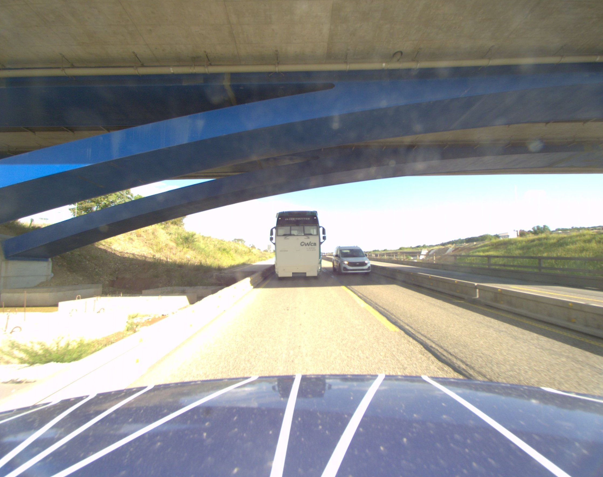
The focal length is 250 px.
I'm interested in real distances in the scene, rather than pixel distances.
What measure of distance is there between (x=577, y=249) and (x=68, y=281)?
64.2m

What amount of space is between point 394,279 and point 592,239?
172ft

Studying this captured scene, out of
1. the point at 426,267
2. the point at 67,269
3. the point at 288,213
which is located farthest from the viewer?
the point at 426,267

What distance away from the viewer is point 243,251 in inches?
1864

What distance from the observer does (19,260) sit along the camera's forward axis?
12.4m

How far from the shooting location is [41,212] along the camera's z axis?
28.7ft

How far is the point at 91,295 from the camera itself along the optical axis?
13.4m

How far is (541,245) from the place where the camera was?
49.0m

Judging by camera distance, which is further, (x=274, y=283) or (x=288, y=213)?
(x=288, y=213)

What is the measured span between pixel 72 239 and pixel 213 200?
7.33 meters

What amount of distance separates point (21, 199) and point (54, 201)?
0.75 meters

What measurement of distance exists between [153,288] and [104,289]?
2972 mm

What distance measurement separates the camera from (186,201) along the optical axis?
12.3 metres

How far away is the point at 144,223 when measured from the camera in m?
13.2

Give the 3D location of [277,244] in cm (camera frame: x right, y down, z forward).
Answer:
(-124, 35, 1264)

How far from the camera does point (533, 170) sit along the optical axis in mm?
16583

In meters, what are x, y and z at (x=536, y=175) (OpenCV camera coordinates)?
(16.02, -4.29, 17.25)

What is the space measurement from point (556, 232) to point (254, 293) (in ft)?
246

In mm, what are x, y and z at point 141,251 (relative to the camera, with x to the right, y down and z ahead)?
(-15083, 1224, 22897)

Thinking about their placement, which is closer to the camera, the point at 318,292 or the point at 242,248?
the point at 318,292

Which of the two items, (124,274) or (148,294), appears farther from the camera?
(124,274)

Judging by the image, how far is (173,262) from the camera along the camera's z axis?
22401 mm

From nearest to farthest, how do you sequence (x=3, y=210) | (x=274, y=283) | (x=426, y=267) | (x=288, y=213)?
(x=3, y=210)
(x=274, y=283)
(x=288, y=213)
(x=426, y=267)
